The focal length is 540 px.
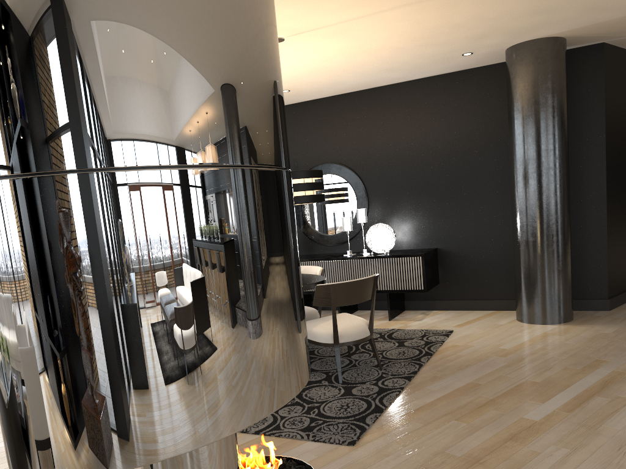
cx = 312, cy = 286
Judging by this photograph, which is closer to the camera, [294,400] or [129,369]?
[129,369]

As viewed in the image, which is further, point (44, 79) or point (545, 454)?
point (545, 454)

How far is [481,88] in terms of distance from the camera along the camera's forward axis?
19.5 feet

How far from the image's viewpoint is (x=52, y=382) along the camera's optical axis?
40.7 inches

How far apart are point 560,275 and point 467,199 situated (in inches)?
55.8

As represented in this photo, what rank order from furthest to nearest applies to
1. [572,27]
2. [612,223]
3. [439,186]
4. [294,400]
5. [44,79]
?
[439,186]
[612,223]
[572,27]
[294,400]
[44,79]

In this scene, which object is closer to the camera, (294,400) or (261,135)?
(261,135)

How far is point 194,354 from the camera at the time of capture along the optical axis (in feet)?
3.72

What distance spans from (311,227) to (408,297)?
5.15 ft

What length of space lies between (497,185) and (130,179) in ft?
18.5

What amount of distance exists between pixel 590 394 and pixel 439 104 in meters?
3.87

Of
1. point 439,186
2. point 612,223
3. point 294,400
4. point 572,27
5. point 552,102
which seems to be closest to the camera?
point 294,400

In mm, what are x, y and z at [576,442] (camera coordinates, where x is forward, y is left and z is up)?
(2902, -1419, -841)

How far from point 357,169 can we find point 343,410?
390 cm

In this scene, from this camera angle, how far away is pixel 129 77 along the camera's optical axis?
40.2 inches

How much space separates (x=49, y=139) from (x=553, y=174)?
16.8ft

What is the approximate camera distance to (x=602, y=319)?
5.43 meters

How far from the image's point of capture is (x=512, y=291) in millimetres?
6166

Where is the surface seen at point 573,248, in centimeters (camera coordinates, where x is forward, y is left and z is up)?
(581, -280, 41)

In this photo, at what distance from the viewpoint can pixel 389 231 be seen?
6199mm

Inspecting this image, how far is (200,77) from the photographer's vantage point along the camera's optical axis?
1120 mm

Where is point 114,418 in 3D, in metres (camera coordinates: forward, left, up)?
(1.06, 0.39, -0.26)

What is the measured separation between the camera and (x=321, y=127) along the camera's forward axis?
6864 mm
